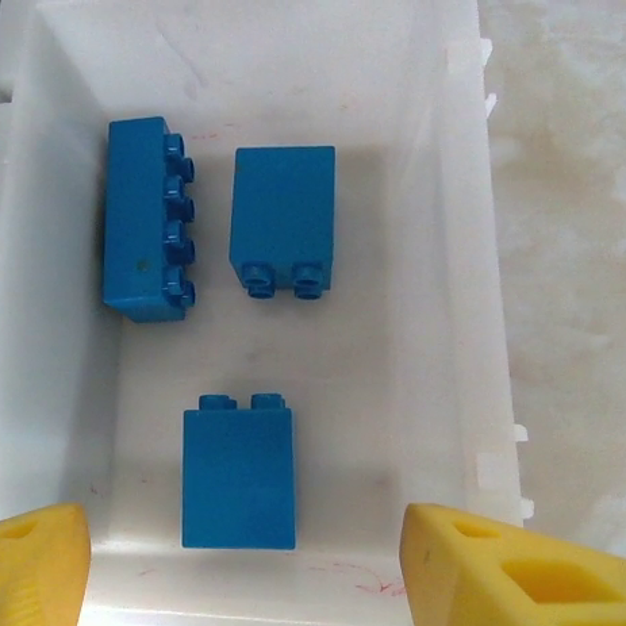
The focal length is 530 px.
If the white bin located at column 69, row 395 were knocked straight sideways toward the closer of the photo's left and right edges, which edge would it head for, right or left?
left
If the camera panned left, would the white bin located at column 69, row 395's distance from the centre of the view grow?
no
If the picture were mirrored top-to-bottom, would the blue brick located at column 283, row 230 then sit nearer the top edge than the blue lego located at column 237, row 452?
no
